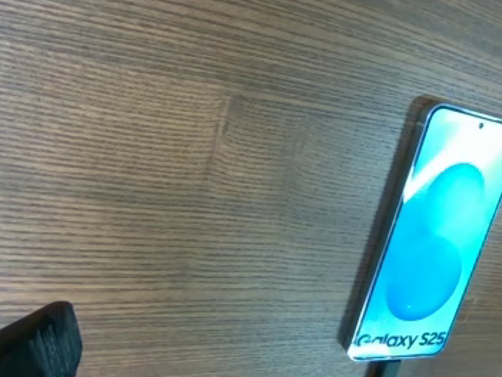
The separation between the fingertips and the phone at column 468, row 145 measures 167 millimeters.
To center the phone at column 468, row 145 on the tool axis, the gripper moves 81 millimeters to the right and 23 millimeters down.
